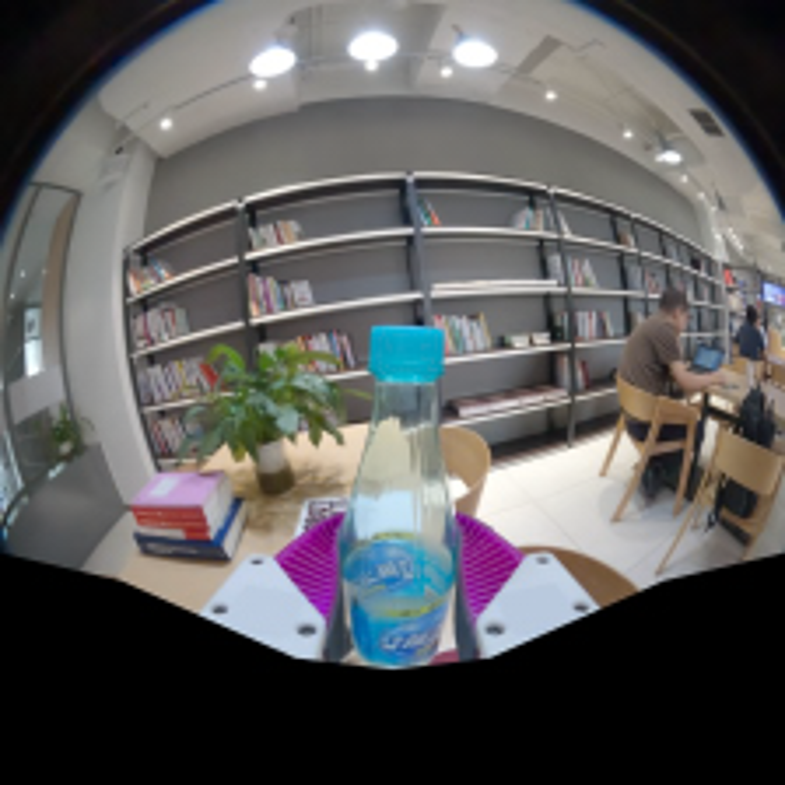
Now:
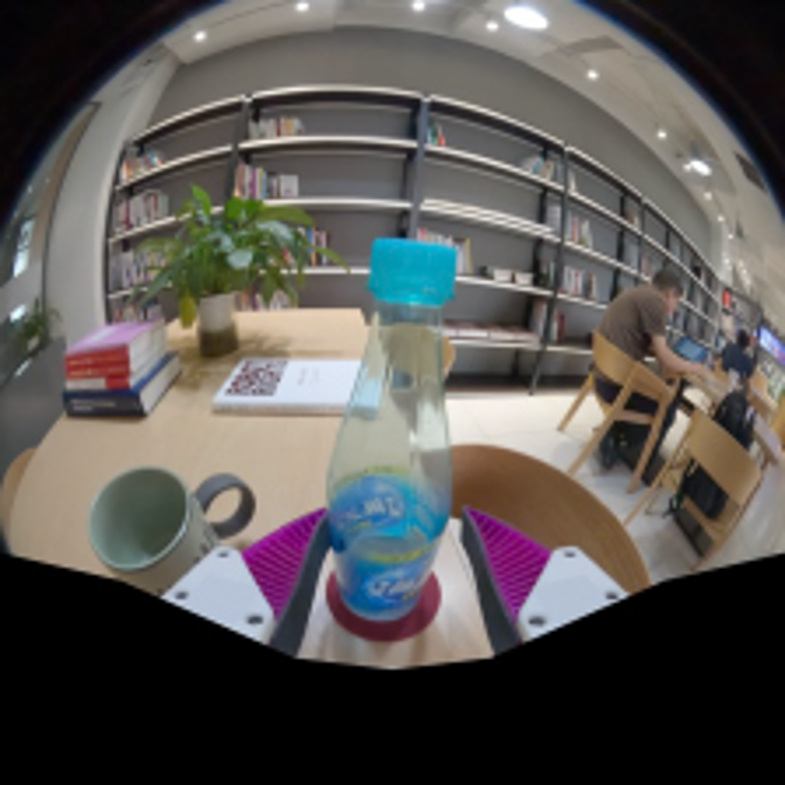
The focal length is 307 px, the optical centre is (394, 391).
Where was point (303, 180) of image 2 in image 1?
[314, 285]
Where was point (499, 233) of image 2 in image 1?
[509, 298]
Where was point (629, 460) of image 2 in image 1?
[670, 484]
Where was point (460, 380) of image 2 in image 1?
[500, 450]
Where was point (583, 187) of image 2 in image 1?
[575, 225]
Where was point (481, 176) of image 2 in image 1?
[480, 246]
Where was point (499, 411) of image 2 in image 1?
[542, 473]
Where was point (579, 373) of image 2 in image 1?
[612, 410]
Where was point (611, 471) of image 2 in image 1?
[656, 500]
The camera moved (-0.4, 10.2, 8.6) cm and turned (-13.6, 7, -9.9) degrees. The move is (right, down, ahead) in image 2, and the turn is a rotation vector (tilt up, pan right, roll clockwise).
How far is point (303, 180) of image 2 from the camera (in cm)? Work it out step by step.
Same point in image 1: (314, 285)
Lens distortion: too large to triangulate
Depth ≈ 154.4 cm
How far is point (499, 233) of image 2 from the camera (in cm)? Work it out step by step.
Same point in image 1: (509, 298)
Lens distortion: too large to triangulate
Depth ≈ 192.6 cm
